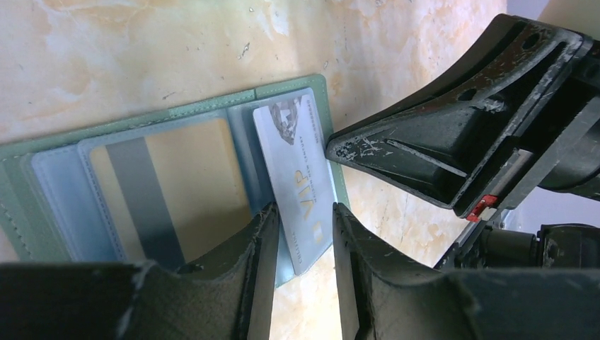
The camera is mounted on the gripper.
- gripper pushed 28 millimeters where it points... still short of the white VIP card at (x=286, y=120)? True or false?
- True
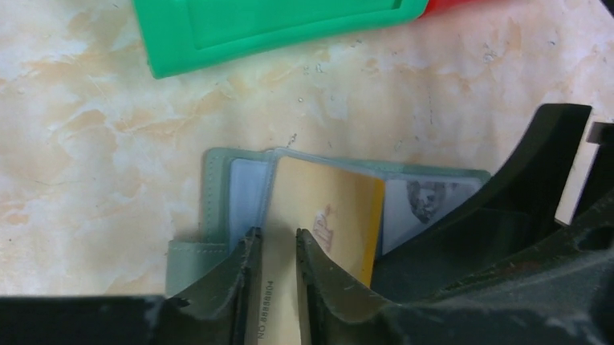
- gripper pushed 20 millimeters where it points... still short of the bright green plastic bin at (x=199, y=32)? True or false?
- True
